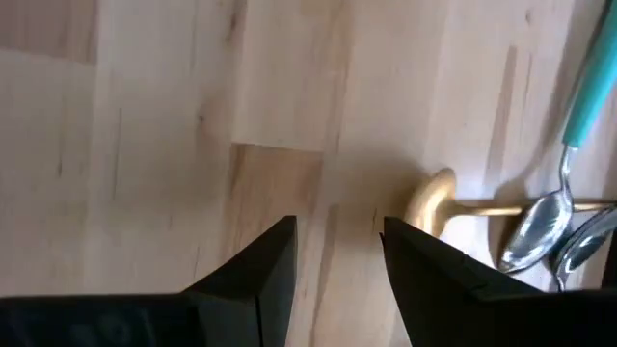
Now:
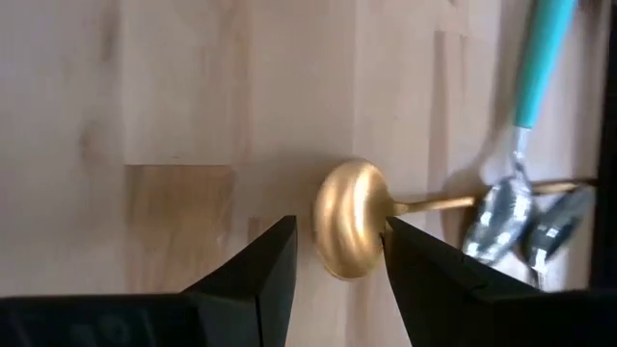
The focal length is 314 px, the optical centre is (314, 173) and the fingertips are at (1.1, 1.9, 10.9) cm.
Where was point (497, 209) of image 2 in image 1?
[537, 222]
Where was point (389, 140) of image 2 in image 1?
[456, 145]
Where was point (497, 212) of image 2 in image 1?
[537, 225]
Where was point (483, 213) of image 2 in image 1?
[523, 224]
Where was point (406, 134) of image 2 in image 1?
[470, 142]
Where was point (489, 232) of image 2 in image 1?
[524, 242]
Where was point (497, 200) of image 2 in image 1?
[538, 213]
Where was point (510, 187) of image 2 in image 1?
[554, 202]
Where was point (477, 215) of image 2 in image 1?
[518, 225]
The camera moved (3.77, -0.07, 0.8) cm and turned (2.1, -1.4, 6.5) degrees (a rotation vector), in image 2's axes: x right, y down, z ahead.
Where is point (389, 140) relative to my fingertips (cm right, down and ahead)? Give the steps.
In image 1: (456, 145)
Lens distortion: small
Corrected for the turn = (456, 145) rotated by (-2.1, 1.4, -6.5) degrees = (461, 140)
Disparity in x = 461 − 389 = 72 px
Pixels from centre = 461 − 314 = 147 px
Depth = (focal length × move right − pixels from centre × move ahead) ÷ disparity = (314 × 3.77 − 147 × 0.8) ÷ 72 = (1183.78 − 117.6) ÷ 72 = 1066.18 ÷ 72 = 14.8 cm
Right of the camera = (x − centre x) × depth ÷ focal length = (389 − 314) × 14.8 ÷ 314 = 3.5 cm
Down from the camera = (y − centre y) × depth ÷ focal length = (140 − 173) × 14.8 ÷ 314 = -1.6 cm
From the fingertips = (right, down, depth) − fingertips = (3.5, -1.6, 14.8) − (1.1, 1.9, 10.9) = (2.4, -3.5, 3.9) cm
Would the fingertips close on that exact spot? no
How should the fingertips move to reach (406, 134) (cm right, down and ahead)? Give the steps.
In image 1: (470, 142)
Lens distortion: small
Corrected for the turn = (470, 142) rotated by (-2.1, 1.4, -6.5) degrees = (475, 135)
Disparity in x = 475 − 406 = 69 px
Pixels from centre = 475 − 314 = 161 px
Depth = (focal length × move right − pixels from centre × move ahead) ÷ disparity = (314 × 3.77 − 161 × 0.8) ÷ 69 = (1183.78 − 128.8) ÷ 69 = 1054.98 ÷ 69 = 15.3 cm
Right of the camera = (x − centre x) × depth ÷ focal length = (406 − 314) × 15.3 ÷ 314 = 4.5 cm
Down from the camera = (y − centre y) × depth ÷ focal length = (134 − 173) × 15.3 ÷ 314 = -1.9 cm
From the fingertips = (right, down, depth) − fingertips = (4.5, -1.9, 15.3) − (1.1, 1.9, 10.9) = (3.4, -3.8, 4.4) cm
Would the fingertips close on that exact spot? no
